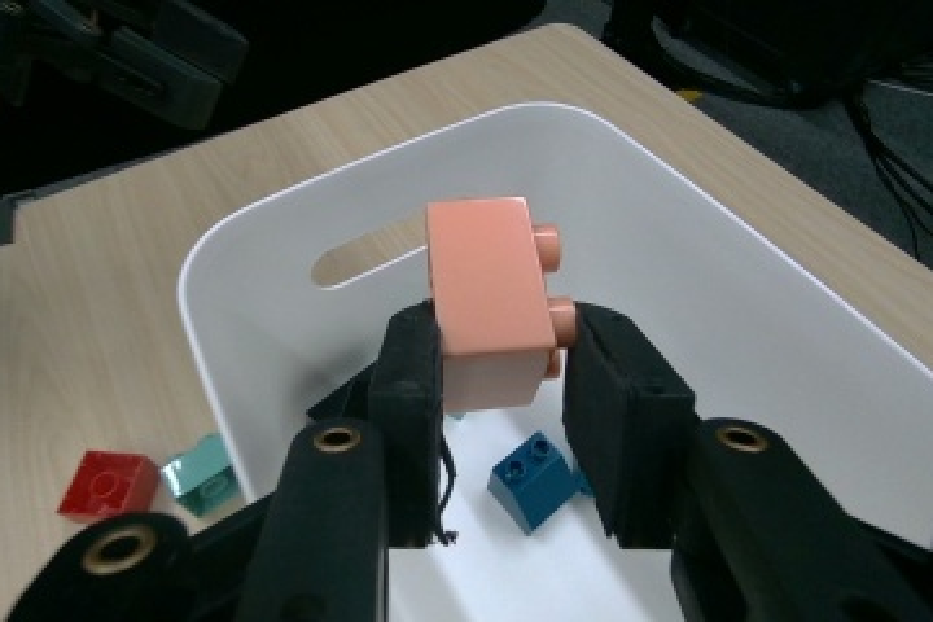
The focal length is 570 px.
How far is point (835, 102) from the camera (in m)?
1.54
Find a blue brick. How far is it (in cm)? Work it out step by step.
Position in the image: (529, 485)
Edges: (503, 507), (563, 457)
Size in the image = √((563 − 503)² + (507 − 457)²) = 78 px
True size ≈ 3.7 cm
Depth = focal length × true size ÷ size in the image = 570 × 3.7 ÷ 78 = 27.0 cm
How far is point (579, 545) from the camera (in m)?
0.27
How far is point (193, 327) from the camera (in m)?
0.17
